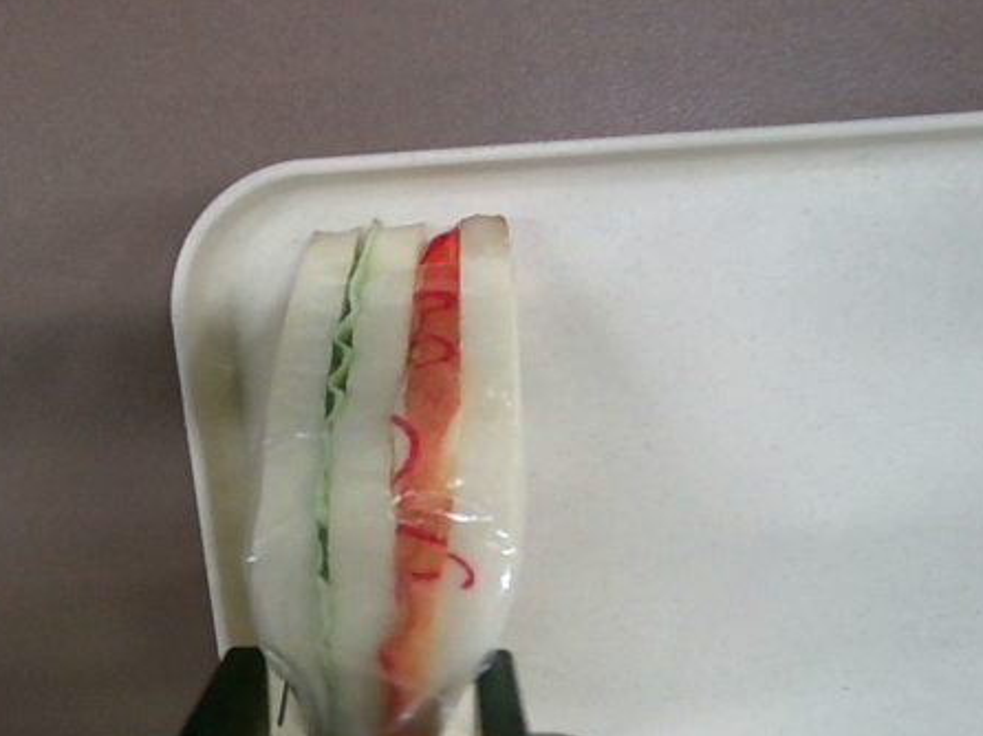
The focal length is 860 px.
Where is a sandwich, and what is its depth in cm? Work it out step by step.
Pixel: (386, 514)
Edge pixels: (247, 575), (514, 575)
Apparent size = 514 - 247 = 267 px
Real size: about 4.6 cm
Distance from the camera = focal length * real size / apparent size = 860 * 4.6 / 267 = 14.8 cm
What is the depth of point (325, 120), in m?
0.201
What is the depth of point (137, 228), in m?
0.207
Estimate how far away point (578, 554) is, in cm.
21.9
